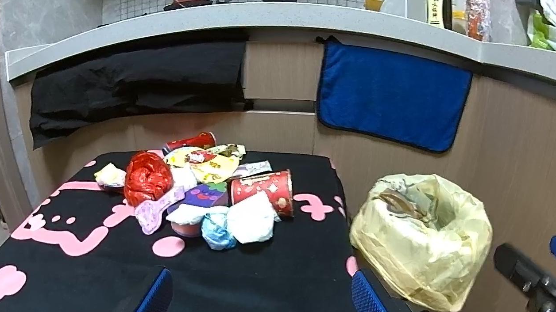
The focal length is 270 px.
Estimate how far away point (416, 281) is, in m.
0.33
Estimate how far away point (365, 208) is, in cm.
42.9
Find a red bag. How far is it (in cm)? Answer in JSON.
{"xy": [148, 176], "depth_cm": 40.7}
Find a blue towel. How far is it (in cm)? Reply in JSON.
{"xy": [406, 99], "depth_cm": 51.6}
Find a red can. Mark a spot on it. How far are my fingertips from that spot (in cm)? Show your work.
Where the fingertips would meet: pixel (260, 266), depth: about 13.1 cm
Red can: pixel (276, 184), depth: about 37.4 cm
Forward = object depth - fingertip depth = 37.4 - 13.1 = 24.3 cm
Right of the fingertips: about 2.1 cm
Down from the fingertips: about -4.9 cm
Total distance = sqrt(forward^2 + right^2 + down^2) = sqrt(24.3^2 + 2.1^2 + (-4.9)^2) = 24.9 cm
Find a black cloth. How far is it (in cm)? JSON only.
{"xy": [180, 77], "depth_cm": 50.7}
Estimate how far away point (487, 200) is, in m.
0.47
